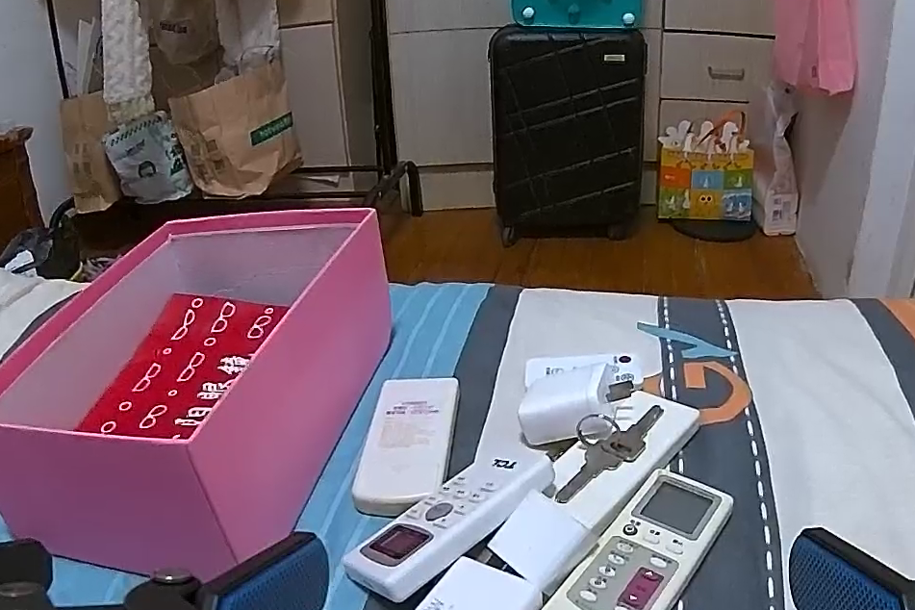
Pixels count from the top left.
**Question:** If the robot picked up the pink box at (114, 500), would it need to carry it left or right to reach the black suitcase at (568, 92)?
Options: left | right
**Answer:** right

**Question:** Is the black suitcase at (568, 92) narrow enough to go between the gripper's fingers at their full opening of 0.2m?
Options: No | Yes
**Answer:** No

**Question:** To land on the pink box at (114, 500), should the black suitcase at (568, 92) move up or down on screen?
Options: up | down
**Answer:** down

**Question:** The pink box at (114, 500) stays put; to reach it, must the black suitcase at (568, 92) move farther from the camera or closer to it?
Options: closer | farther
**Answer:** closer

